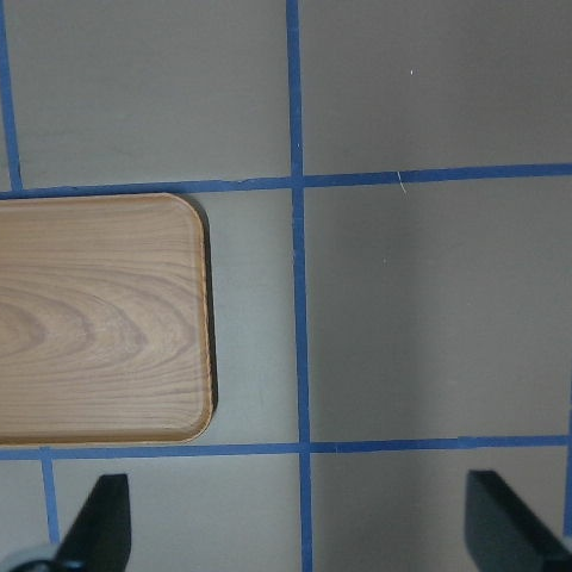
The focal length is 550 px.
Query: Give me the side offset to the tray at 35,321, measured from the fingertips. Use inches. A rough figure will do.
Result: 8 inches to the left
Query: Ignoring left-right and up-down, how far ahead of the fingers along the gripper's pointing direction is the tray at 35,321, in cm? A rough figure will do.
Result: ~34 centimetres
